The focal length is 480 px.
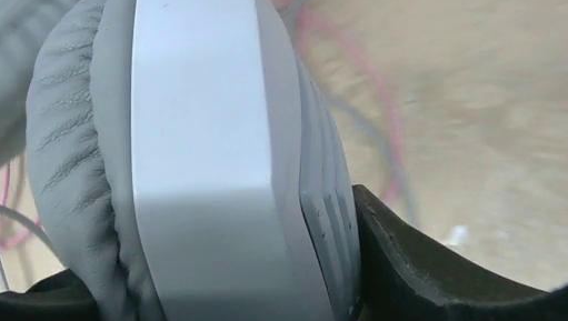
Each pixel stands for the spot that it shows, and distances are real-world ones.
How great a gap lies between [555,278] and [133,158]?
339 mm

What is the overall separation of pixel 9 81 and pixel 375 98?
0.246 m

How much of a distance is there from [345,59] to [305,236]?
0.862 feet

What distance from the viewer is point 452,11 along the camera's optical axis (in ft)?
1.070

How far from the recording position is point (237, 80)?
0.083m

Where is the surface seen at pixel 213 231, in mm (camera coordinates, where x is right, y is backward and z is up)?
(-11, -78, -11)

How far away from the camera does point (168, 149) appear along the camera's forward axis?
78 mm

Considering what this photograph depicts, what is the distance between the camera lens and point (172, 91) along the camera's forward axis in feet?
0.267

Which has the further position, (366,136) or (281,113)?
(366,136)

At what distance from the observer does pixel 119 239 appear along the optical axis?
0.080 m

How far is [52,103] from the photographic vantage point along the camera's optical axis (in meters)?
0.089

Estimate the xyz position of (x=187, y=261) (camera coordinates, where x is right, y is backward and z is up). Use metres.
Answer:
(-0.015, -0.078, -0.016)

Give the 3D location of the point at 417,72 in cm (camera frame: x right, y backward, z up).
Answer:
(9.1, -33.0, 6.0)

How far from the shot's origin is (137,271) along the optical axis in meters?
0.078

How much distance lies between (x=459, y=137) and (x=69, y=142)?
292 mm

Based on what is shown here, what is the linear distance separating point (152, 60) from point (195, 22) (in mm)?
11

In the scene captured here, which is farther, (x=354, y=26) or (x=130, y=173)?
(x=354, y=26)

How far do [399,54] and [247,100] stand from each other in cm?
27.0

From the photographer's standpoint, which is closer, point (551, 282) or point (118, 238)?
point (118, 238)

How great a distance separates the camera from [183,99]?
0.081 m

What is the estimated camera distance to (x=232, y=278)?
79 mm
